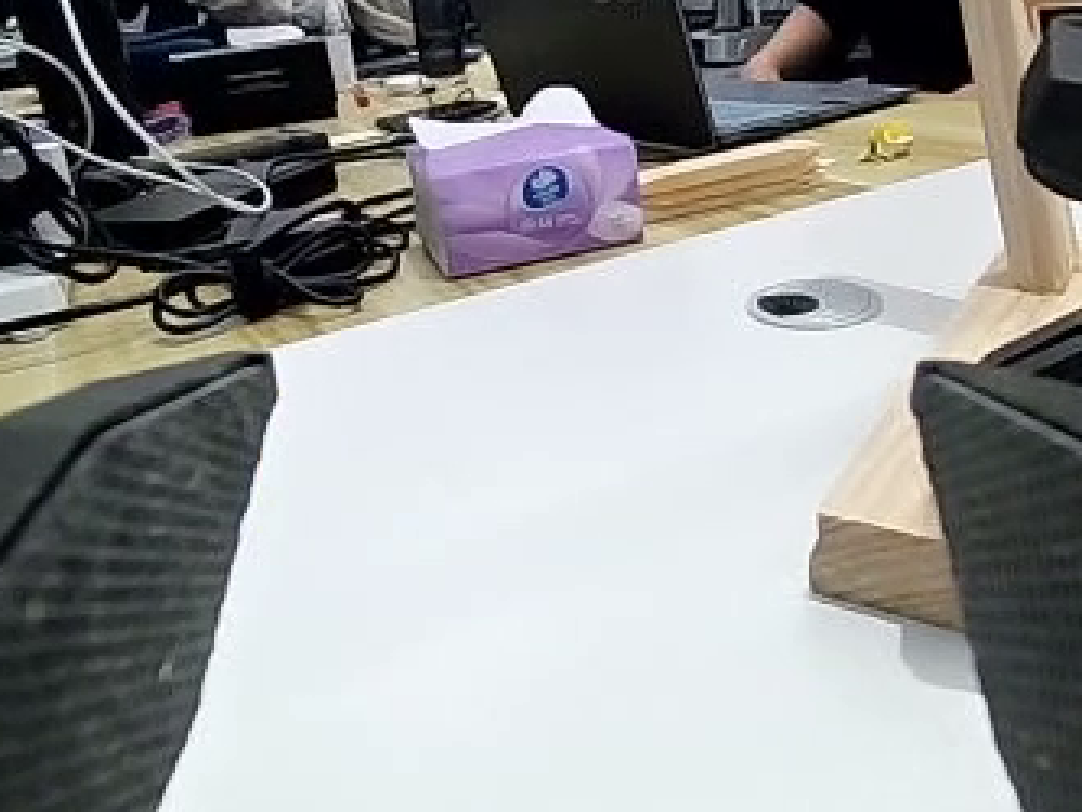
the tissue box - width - 13 cm
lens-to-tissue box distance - 55 cm
